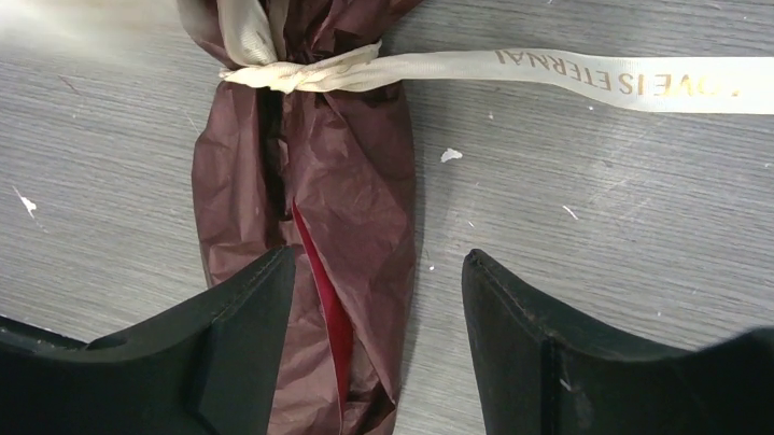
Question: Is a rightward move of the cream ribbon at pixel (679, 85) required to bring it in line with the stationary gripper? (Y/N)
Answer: N

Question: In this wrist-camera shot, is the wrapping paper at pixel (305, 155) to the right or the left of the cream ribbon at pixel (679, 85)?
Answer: left

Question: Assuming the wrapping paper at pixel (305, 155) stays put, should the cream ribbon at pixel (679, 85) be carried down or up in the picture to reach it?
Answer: down

